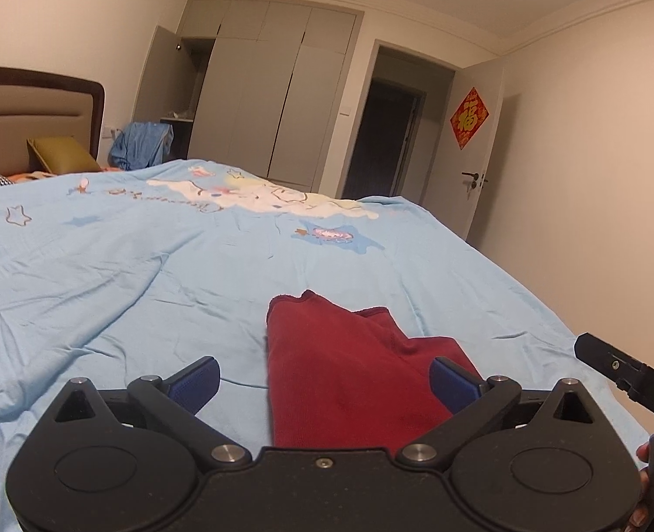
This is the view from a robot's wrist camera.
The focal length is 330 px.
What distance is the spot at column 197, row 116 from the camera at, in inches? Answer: 114.8
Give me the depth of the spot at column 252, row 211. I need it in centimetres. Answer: 103.9
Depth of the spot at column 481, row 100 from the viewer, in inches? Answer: 87.6
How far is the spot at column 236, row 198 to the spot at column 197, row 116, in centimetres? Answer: 233.3
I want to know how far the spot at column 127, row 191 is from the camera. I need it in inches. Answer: 38.1
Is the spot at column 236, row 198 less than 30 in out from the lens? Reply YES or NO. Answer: NO
